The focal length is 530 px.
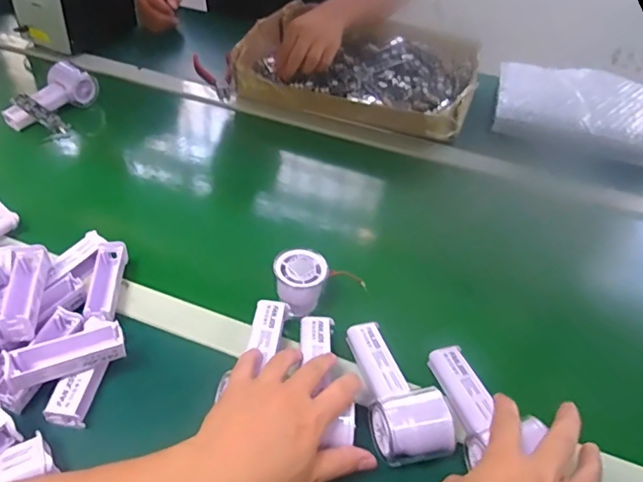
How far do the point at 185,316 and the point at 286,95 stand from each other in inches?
17.35

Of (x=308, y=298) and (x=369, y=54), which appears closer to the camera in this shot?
(x=308, y=298)

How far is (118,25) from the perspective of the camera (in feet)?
3.315

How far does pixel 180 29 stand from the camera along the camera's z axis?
1.133m

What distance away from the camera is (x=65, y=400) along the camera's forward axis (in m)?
0.456

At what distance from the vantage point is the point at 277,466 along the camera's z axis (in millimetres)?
373

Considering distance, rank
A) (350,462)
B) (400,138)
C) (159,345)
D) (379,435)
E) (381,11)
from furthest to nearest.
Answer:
(381,11) > (400,138) > (159,345) > (379,435) > (350,462)

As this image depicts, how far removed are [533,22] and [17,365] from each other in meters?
1.934

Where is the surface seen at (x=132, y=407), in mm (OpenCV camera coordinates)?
(-176, 155, 484)

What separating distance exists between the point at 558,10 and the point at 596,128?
4.017ft

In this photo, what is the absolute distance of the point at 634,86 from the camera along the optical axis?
934 mm

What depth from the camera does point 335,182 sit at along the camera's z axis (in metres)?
2.879

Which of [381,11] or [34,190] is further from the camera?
[34,190]

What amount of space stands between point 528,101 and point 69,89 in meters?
0.731

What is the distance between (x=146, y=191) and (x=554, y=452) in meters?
1.853

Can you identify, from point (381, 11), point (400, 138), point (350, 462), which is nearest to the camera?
point (350, 462)

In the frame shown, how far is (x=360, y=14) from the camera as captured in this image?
0.974 meters

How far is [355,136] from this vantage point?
34.36 inches

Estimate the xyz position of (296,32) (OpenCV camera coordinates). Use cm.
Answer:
(-4.2, -34.6, 88.2)

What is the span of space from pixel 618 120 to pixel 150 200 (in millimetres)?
1621

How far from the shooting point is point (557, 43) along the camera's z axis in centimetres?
188.5

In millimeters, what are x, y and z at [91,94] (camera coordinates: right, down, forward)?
(-377, -239, 847)
